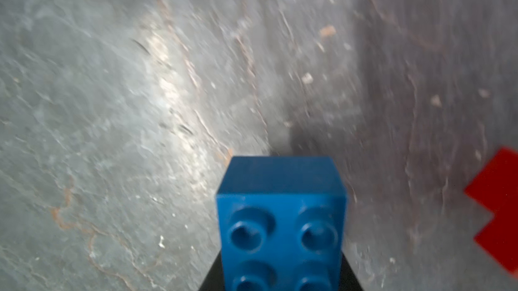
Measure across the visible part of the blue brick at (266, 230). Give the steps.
True size ≈ 3.4 cm
Opposite edges: (220, 230), (343, 231)
Apparent size = √((343 - 220)² + (231 - 230)²) = 123 px
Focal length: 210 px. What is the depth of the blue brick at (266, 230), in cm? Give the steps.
Depth = focal length · true size / apparent size = 210 · 3.4 / 123 = 5.8 cm
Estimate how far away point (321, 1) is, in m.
0.092
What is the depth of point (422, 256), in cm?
13.6
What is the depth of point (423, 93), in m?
0.106
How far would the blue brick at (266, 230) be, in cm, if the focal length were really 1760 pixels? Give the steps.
Depth = focal length · true size / apparent size = 1760 · 3.4 / 123 = 48.7 cm
